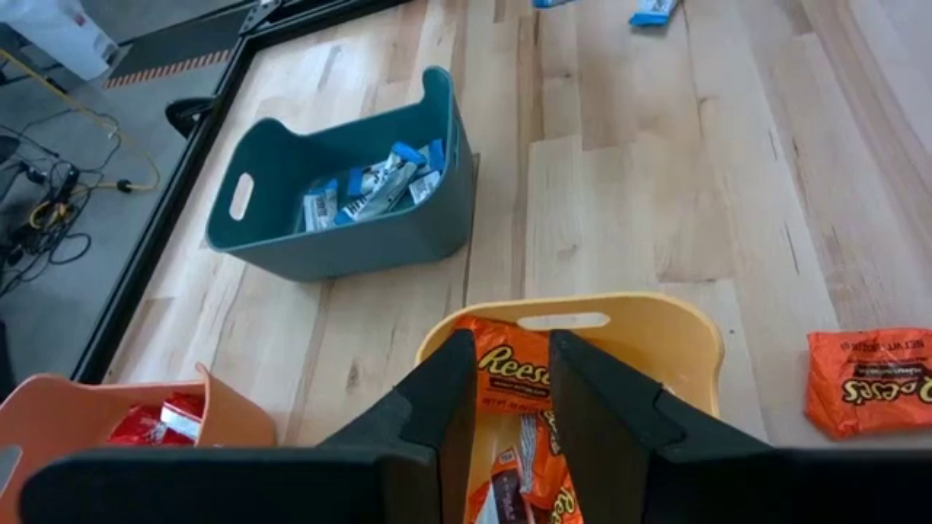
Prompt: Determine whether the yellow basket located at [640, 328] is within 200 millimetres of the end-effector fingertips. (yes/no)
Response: Yes.

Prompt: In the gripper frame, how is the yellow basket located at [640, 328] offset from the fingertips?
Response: 74 millimetres right, 54 millimetres down, 114 millimetres forward.

